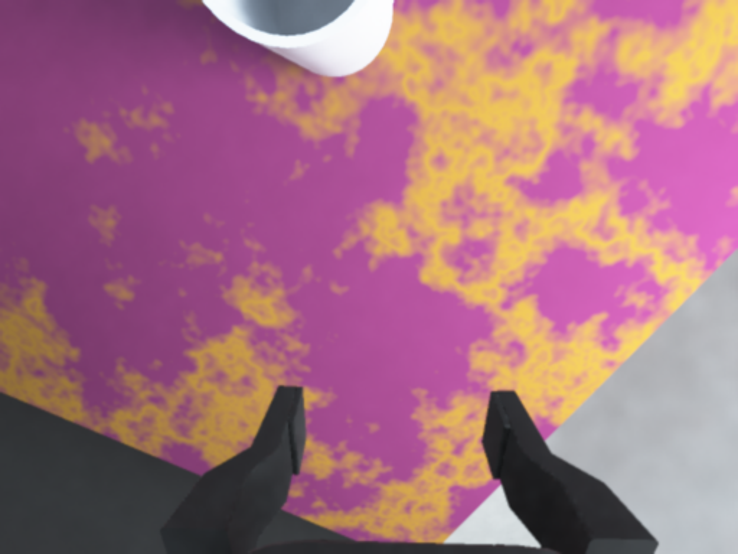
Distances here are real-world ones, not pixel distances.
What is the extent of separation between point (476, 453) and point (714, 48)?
0.32m

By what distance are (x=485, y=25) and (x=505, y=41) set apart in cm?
1.4

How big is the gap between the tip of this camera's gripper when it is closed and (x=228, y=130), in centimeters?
20.2

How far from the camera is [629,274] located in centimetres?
26.7

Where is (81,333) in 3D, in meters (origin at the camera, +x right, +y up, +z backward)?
(-0.226, -0.045, -0.308)

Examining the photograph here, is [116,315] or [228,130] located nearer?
[228,130]

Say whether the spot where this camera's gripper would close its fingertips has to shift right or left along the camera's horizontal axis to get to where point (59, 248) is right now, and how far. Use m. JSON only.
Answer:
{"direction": "left", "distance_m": 0.230}

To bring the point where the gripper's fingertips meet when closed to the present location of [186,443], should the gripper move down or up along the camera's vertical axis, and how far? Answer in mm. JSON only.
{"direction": "down", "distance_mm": 101}

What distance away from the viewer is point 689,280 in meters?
0.27

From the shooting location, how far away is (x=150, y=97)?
0.783 ft

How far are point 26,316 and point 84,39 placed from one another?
0.21 metres

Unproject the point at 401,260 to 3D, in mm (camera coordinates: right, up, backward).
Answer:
(22, 11, -271)

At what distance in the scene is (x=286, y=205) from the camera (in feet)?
0.85

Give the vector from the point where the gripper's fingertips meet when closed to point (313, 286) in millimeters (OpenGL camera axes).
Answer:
(-49, 39, -151)

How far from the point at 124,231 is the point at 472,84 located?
247 mm

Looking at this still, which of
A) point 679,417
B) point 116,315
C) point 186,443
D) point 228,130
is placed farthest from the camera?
point 679,417

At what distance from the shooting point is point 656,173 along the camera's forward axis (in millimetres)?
241

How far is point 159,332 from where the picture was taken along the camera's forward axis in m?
0.30

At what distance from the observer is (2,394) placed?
0.44 m

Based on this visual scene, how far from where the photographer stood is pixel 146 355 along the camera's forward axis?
0.31 metres

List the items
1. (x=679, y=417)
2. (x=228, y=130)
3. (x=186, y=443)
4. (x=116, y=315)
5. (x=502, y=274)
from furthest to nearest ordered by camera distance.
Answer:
(x=679, y=417) → (x=186, y=443) → (x=116, y=315) → (x=502, y=274) → (x=228, y=130)

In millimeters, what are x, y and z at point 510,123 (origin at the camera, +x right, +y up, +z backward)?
(85, 92, -234)

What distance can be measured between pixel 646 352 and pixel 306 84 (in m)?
0.54

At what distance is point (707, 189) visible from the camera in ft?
0.80

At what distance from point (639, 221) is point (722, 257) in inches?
2.53

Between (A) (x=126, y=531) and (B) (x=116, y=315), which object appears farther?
(A) (x=126, y=531)
